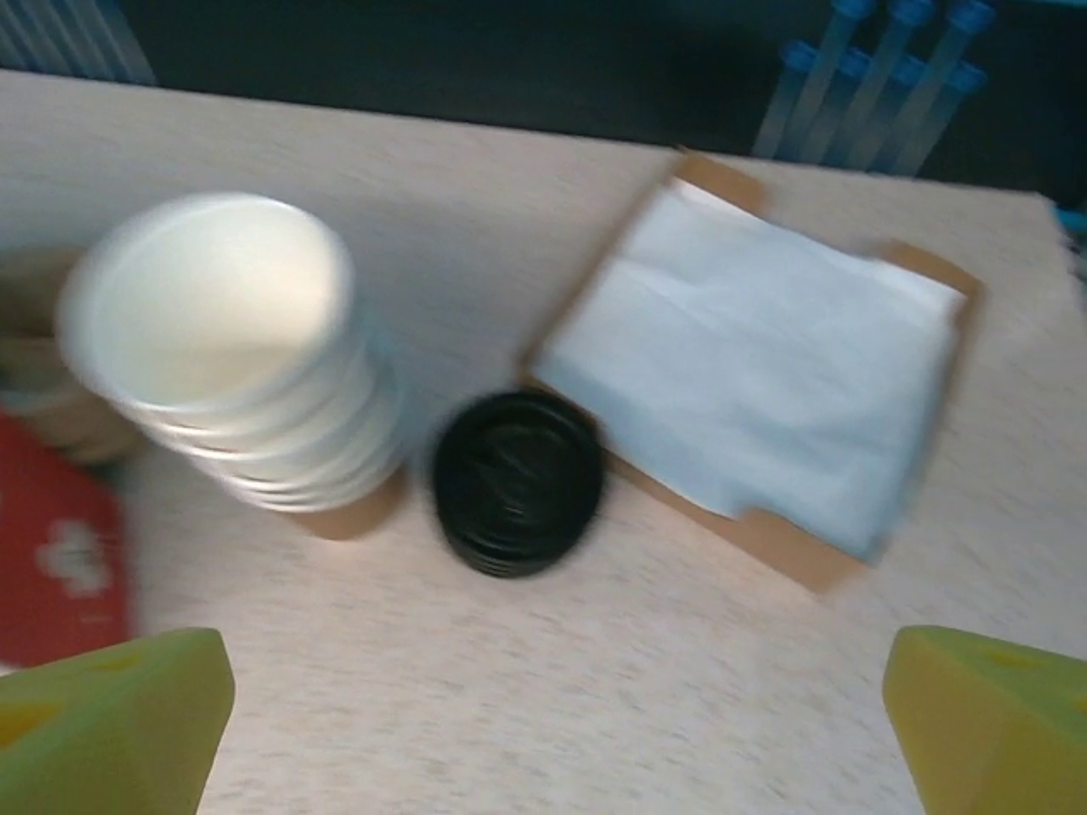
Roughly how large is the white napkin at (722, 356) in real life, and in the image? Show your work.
Actual span ≈ 21.0 cm
Opposite edges: (580, 300), (925, 436)
Span in the image = sqrt((925 - 580)^2 + (436 - 300)^2) = 371 px
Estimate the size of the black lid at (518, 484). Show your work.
Actual span ≈ 9.3 cm
Opposite edges: (518, 391), (518, 576)
Span in the image = 576 - 391 = 185 px
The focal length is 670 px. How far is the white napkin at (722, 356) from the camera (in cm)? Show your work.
Depth = focal length * actual span / span in the image = 670 * 21.0 / 371 = 37.9 cm
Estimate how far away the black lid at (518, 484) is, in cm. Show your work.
Depth = focal length * actual span / span in the image = 670 * 9.3 / 185 = 33.7 cm
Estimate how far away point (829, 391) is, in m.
0.381
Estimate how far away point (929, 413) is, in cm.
37.5
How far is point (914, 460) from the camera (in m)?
0.352
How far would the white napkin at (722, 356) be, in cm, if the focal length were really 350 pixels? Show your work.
Depth = focal length * actual span / span in the image = 350 * 21.0 / 371 = 19.8 cm
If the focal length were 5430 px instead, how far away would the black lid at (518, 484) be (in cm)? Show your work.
Depth = focal length * actual span / span in the image = 5430 * 9.3 / 185 = 273.0 cm
